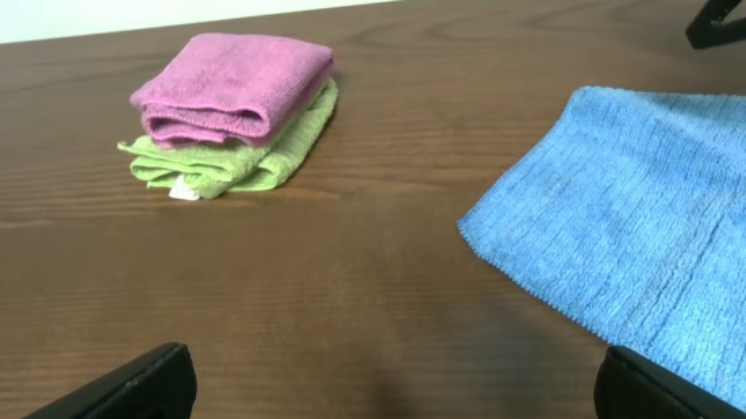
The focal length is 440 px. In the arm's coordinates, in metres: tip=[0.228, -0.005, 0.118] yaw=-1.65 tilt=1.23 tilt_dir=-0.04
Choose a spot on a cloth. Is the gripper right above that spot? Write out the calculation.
Cloth: pixel (687, 239)
Where the gripper would land: below the image
Error right in the image ≈ 0.170 m
Error up in the image ≈ 0.133 m
Image right, in the arm's axes = (cos(yaw), sin(yaw)) = (cos(-1.65), sin(-1.65)) = (-0.079, -0.997)
Image up, in the arm's axes = (-sin(yaw), cos(yaw)) = (0.997, -0.079)
Move = error right × image right + error up × image up = 0.170 × (-0.079, -0.997) + 0.133 × (0.997, -0.079) = (0.119, -0.180) m
Target = tip + move = (0.228, -0.005) + (0.119, -0.180) = (0.347, -0.185) m
Length of the move = √(0.119² + (-0.180)²) = 0.216 m
Lined up (within 0.02 m)? 0.216 ≥ 0.02, so no
